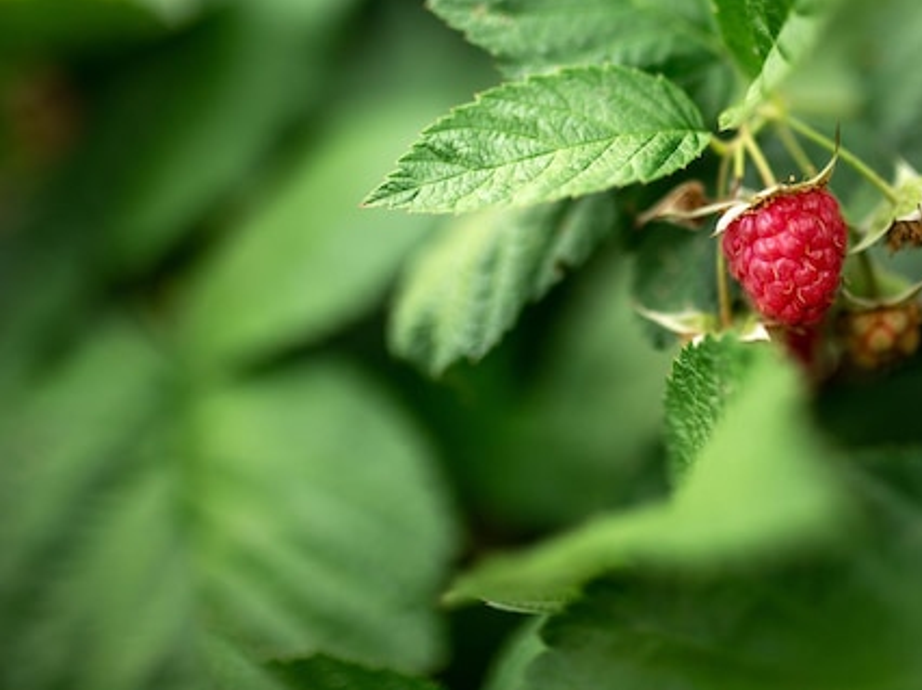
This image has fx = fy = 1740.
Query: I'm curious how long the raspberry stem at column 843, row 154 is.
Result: 2cm.
